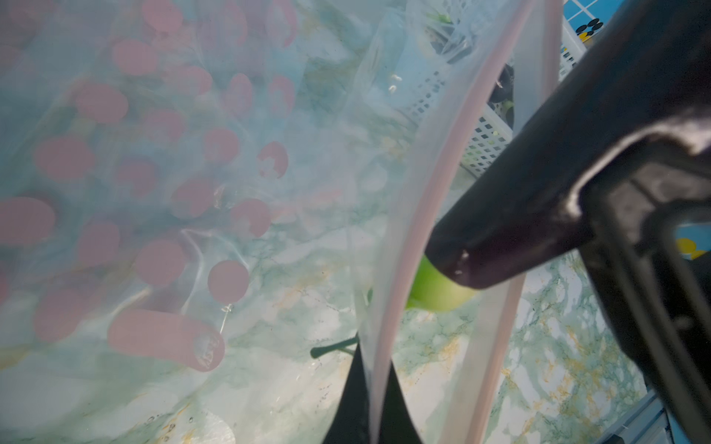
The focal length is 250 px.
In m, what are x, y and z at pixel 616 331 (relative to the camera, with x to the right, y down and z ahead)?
(0.065, 0.030, 0.065)

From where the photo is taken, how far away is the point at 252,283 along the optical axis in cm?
20.9

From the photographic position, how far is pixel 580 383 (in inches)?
15.54

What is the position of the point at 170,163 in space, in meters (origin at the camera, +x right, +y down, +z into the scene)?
(-0.153, -0.033, 0.193)

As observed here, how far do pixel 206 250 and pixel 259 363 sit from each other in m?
0.096

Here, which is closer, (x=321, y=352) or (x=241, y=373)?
(x=241, y=373)

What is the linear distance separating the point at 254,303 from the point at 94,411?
103 millimetres

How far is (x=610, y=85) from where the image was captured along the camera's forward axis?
0.170ft

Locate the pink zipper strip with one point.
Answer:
(418, 231)

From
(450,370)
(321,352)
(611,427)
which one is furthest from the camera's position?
(611,427)

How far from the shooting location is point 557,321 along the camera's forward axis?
0.398 metres

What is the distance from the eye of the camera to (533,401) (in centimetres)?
33.8

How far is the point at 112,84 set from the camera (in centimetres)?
18.3

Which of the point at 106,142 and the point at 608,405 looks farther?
the point at 608,405

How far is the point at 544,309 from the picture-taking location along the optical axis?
1.273 ft

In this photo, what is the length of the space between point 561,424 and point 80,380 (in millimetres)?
533

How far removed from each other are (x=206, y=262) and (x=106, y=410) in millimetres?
97

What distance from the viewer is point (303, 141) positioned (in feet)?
0.832

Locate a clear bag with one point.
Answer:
(185, 199)
